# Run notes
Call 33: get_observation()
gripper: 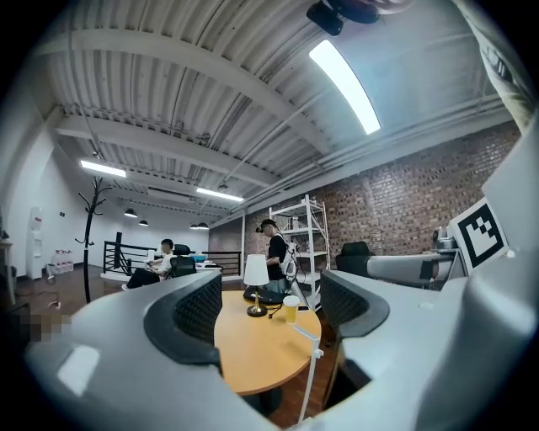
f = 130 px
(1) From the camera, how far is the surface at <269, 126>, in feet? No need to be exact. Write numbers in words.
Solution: Six feet.
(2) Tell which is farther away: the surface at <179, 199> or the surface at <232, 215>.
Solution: The surface at <232, 215>.
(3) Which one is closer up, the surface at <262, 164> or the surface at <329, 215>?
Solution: The surface at <329, 215>.
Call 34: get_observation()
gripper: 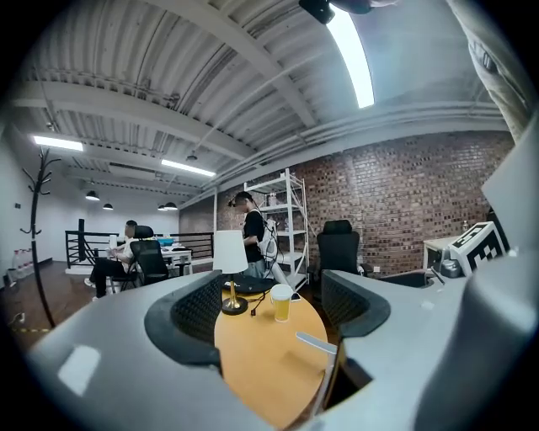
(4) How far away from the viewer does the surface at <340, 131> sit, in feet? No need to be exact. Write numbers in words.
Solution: Five feet.
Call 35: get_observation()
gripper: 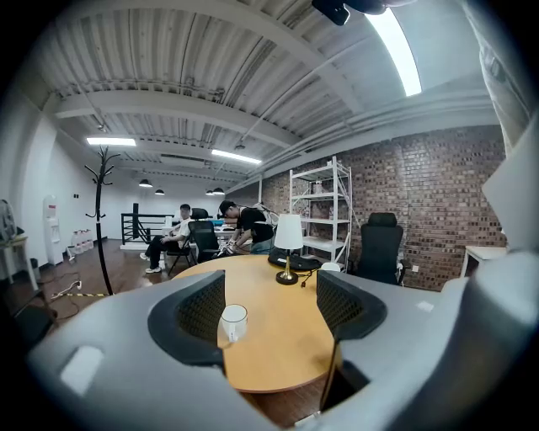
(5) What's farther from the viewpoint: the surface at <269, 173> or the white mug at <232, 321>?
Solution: The surface at <269, 173>.
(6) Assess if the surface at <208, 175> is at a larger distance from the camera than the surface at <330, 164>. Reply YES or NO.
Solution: YES.
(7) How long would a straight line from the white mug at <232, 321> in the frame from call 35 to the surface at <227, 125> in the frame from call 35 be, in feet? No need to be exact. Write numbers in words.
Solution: Eight feet.
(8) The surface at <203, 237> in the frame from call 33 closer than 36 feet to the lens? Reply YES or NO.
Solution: YES.
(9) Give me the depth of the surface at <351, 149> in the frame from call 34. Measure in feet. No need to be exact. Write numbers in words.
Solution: Six feet.
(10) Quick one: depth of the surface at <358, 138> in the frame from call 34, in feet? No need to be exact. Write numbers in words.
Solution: Five feet.
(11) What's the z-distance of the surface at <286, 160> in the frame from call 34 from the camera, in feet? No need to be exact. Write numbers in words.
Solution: Eight feet.
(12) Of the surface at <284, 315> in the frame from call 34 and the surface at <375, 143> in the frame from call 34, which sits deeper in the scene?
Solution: The surface at <375, 143> in the frame from call 34.
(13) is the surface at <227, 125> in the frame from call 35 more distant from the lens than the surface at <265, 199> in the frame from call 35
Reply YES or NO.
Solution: NO.
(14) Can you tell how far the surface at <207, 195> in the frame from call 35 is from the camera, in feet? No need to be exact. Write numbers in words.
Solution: Sixteen feet.
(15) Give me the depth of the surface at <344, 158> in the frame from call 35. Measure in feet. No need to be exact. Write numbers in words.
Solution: Seven feet.
